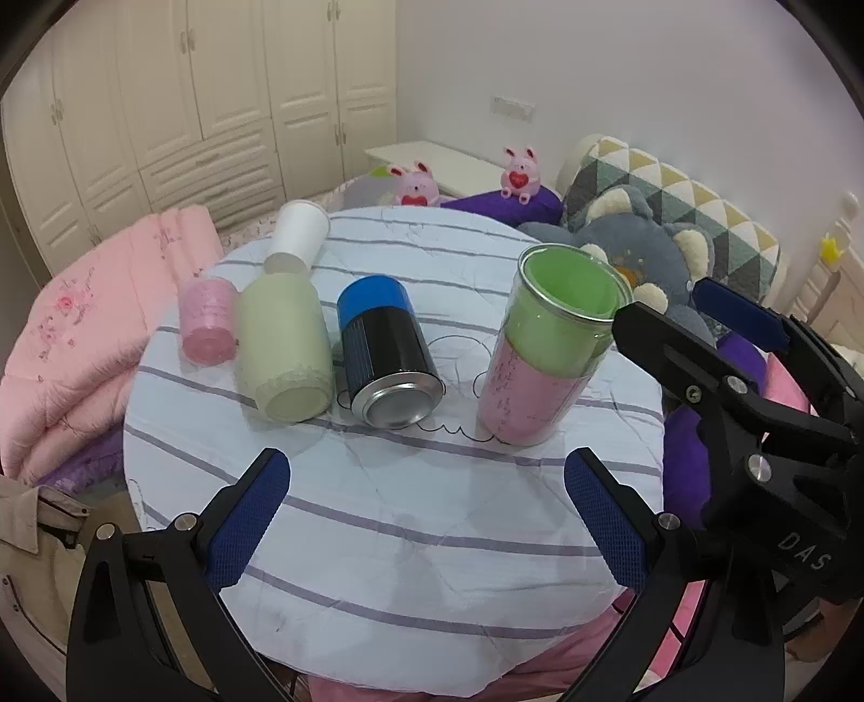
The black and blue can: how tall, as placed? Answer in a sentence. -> I'd say 5.7 centimetres.
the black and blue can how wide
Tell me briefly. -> About 5.9 centimetres across.
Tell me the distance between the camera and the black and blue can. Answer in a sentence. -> It's roughly 20.8 centimetres from the lens.
